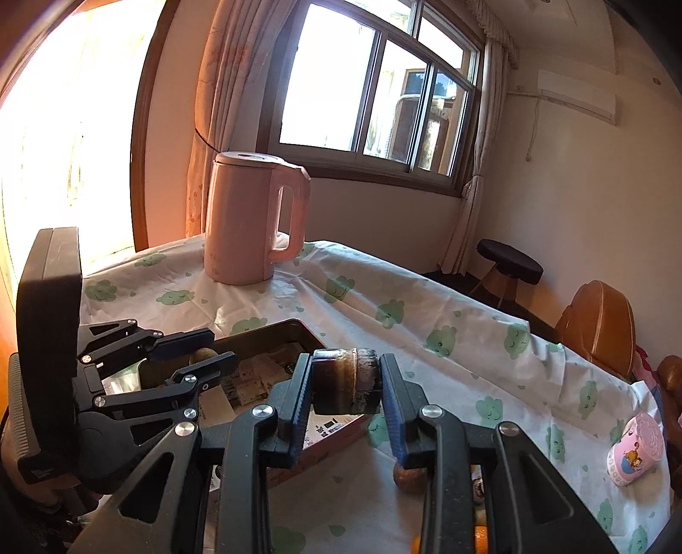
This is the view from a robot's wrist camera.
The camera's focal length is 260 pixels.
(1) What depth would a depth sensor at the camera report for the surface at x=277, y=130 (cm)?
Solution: About 98.0 centimeters.
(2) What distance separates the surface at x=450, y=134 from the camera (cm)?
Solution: About 176.9 centimeters.
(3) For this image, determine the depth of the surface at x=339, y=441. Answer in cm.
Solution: About 20.3 centimeters.
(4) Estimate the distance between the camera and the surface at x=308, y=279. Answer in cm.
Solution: About 45.9 centimeters.
